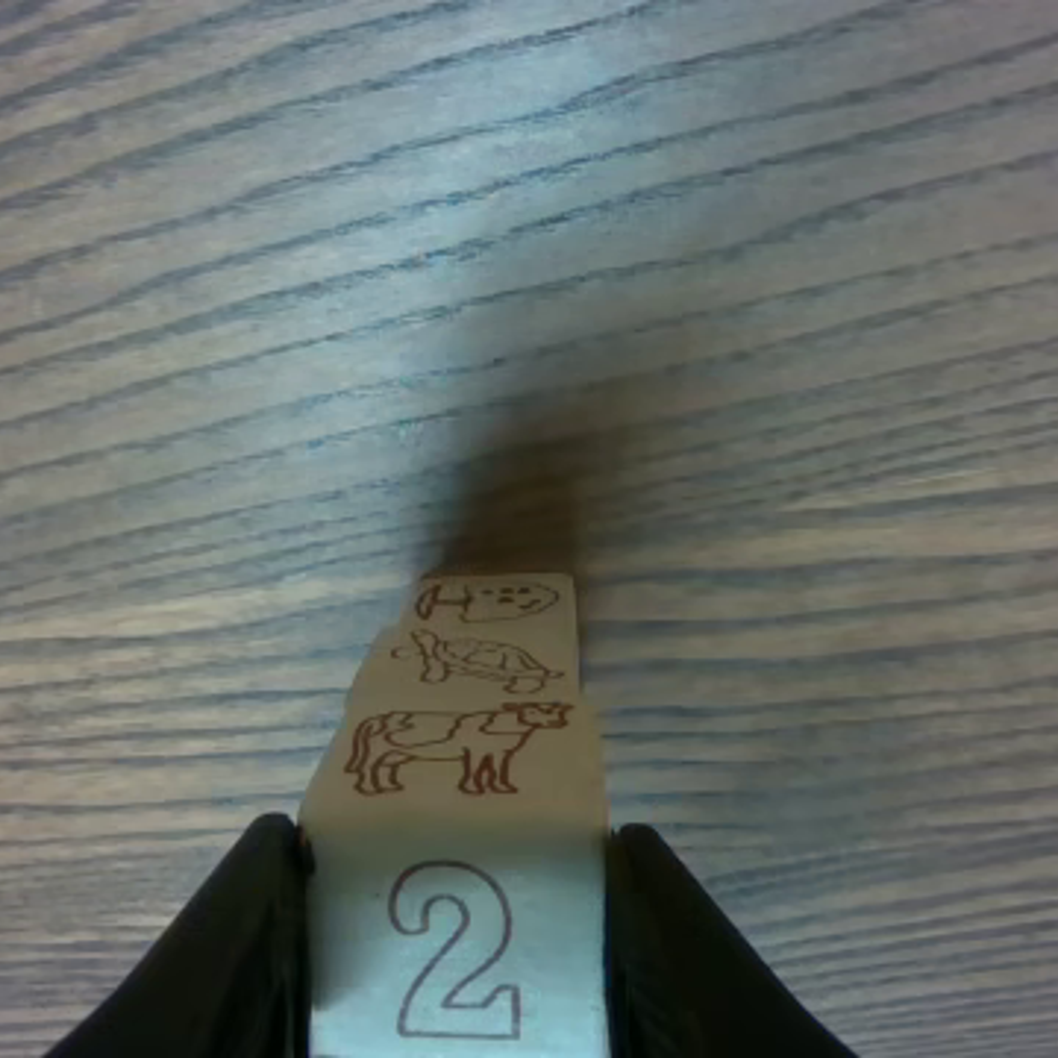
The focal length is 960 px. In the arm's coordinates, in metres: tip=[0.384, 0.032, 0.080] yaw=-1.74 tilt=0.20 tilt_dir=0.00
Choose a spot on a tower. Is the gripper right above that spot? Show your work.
Tower: at (495, 624)
Spot straight below the gripper: (482, 874)
Error right in the picture ≈ 0.000 m
Error up in the picture ≈ 0.006 m
Picture right, in the arm's axes = (cos(yaw), sin(yaw)) = (cos(-1.74), sin(-1.74)) = (-0.168, -0.986)
Picture up, in the arm's axes = (-sin(yaw), cos(yaw)) = (0.986, -0.168)
Move = error right · picture right + error up · picture up = 0.000 · (-0.168, -0.986) + 0.006 · (0.986, -0.168) = (0.006, -0.001) m
New position = tip + move = (0.384, 0.032) + (0.006, -0.001) = (0.390, 0.031) m
Distance to move = √(0.006² + (-0.001)²) = 0.006 m
Lined up (within 0.02 m)? 0.006 < 0.02, so yes
